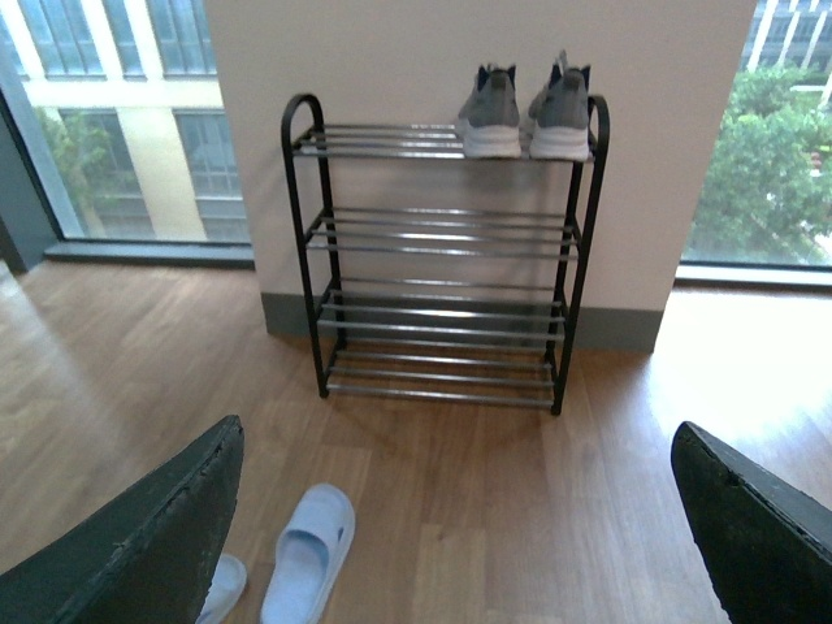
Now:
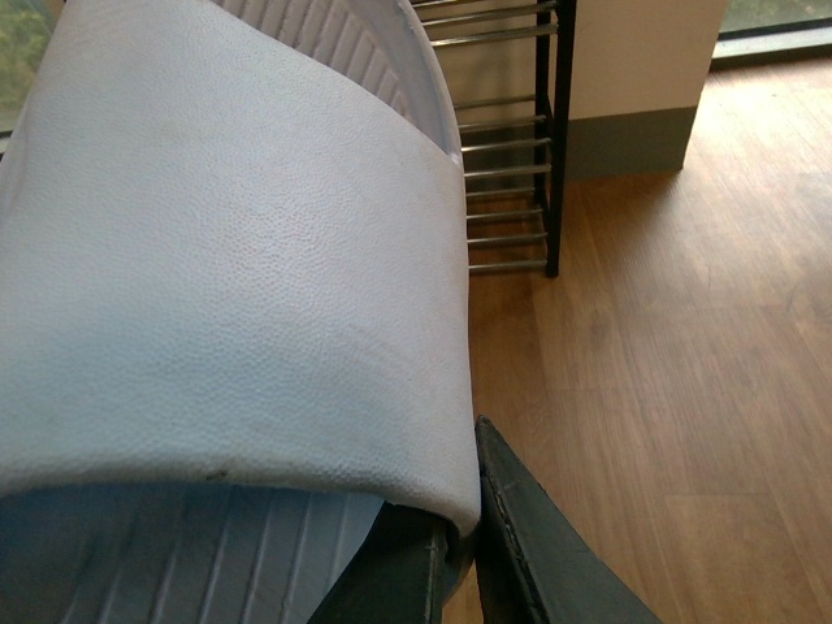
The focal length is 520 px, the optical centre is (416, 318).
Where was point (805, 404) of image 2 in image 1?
hidden
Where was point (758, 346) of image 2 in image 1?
hidden
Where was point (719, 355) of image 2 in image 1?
hidden
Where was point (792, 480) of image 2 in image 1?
hidden
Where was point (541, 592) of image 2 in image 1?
on the gripper
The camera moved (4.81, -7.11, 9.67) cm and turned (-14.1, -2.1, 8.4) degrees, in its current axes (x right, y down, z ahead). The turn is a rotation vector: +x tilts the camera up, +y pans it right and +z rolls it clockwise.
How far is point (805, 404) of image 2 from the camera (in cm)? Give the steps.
Match in image 1: hidden, so can't triangulate
Depth by eye ≈ 57.9 cm
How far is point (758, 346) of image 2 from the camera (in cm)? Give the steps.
Match in image 1: hidden, so can't triangulate
Depth by eye ≈ 63.2 cm
